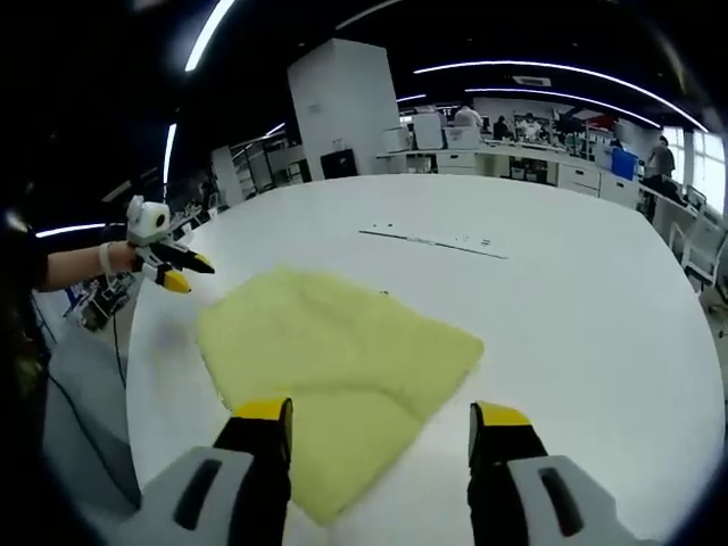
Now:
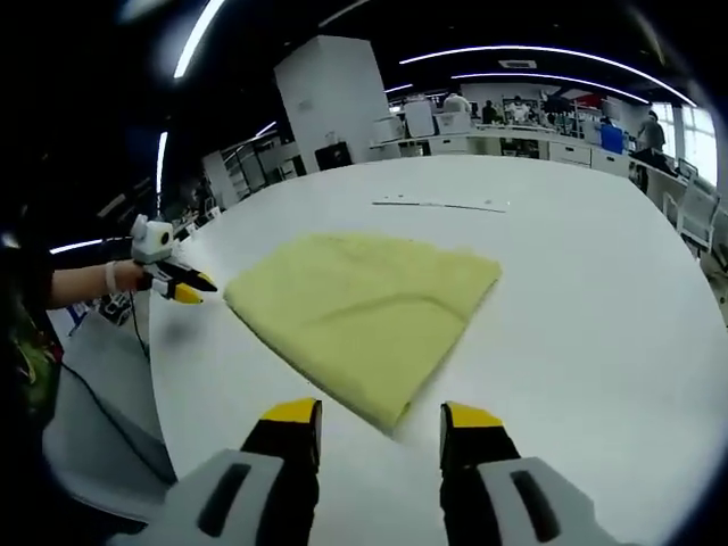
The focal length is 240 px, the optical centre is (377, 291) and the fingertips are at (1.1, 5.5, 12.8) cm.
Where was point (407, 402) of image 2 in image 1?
[345, 505]
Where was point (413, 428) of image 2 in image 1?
[351, 523]
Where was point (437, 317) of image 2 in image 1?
[393, 415]
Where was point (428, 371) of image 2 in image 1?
[369, 476]
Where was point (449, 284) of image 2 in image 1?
[416, 369]
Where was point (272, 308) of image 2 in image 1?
[233, 361]
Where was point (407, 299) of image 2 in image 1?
[365, 387]
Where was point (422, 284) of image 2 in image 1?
[385, 363]
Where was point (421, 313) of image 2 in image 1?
[377, 407]
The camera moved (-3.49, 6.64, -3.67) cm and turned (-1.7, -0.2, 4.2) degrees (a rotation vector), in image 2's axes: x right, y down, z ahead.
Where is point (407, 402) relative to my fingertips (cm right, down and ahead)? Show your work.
In image 1: (345, 505)
Lens distortion: too large to triangulate
Depth by eye ≈ 15.5 cm
Right of the camera ≈ 2.1 cm
Down from the camera ≈ 7.8 cm
From the fingertips = (right, down, depth) - fingertips = (2.1, 7.8, 15.5) - (1.1, 5.5, 12.8) = (1.0, 2.3, 2.7) cm
Between the fingers? no
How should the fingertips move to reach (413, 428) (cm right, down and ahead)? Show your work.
In image 1: (351, 523)
Lens distortion: too large to triangulate
Depth by eye ≈ 14.2 cm
Right of the camera ≈ 2.4 cm
Down from the camera ≈ 9.2 cm
From the fingertips = (right, down, depth) - fingertips = (2.4, 9.2, 14.2) - (1.1, 5.5, 12.8) = (1.3, 3.7, 1.4) cm
Between the fingers? no
